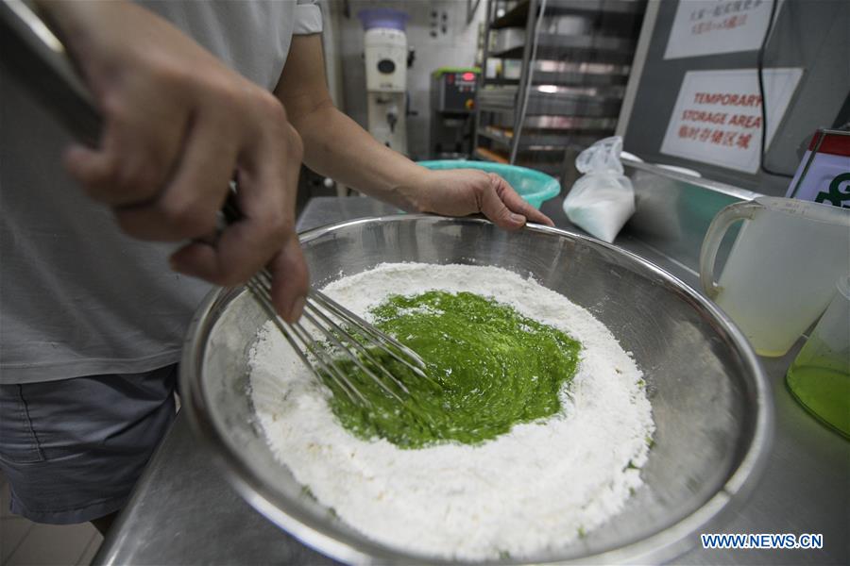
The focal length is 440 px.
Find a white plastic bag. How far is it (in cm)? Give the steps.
Position in the image: (601, 191)
Opposite edges: (599, 238), (605, 138)
Size in the image = sqrt((605 - 599)^2 + (238 - 138)^2) = 100 px
True size ≈ 17.3 cm
Depth = focal length * true size / size in the image = 440 * 17.3 / 100 = 76.1 cm
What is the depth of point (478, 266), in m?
0.589
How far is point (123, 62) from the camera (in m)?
0.217
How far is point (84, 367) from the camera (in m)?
0.457
